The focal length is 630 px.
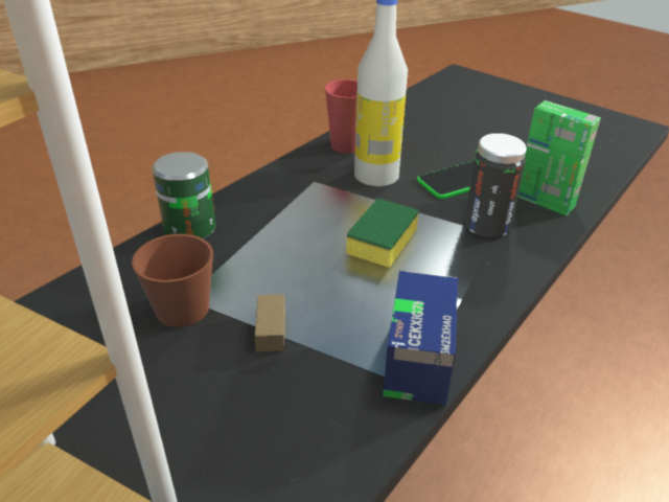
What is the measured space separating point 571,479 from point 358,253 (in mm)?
1082

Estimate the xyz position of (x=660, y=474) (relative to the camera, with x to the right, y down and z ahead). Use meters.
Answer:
(0.852, 0.585, 1.591)

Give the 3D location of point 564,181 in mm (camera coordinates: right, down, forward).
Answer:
(357, -108, 950)

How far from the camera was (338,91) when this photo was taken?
112.0 cm

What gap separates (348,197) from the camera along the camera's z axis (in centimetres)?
101.1

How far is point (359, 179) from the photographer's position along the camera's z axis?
1.052m

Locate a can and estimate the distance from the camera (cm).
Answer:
(184,195), 85.7 cm

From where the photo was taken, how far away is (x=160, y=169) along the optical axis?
85.5 centimetres

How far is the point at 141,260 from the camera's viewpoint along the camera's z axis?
0.761 m

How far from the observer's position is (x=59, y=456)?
61.8cm

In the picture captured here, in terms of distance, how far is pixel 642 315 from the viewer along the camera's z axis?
6.807 feet

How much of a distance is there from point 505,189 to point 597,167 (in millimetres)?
337

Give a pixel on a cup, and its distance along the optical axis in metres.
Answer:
(176, 264), 0.799 metres

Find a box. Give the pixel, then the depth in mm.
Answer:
(270, 323), 739 mm

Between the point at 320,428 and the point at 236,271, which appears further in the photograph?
the point at 236,271

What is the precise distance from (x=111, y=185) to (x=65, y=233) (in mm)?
353

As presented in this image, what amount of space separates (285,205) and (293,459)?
46.0 cm

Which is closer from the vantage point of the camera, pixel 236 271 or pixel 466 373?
pixel 466 373

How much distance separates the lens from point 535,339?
198.2 centimetres

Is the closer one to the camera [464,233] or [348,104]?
[464,233]
